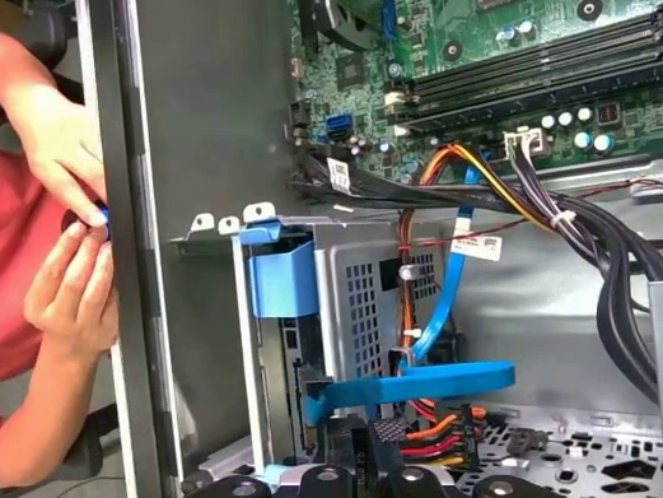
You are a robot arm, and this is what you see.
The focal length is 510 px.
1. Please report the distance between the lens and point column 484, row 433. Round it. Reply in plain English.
About 12 in from the camera.
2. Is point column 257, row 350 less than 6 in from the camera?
No
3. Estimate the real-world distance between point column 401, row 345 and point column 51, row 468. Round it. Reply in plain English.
roughly 24 in
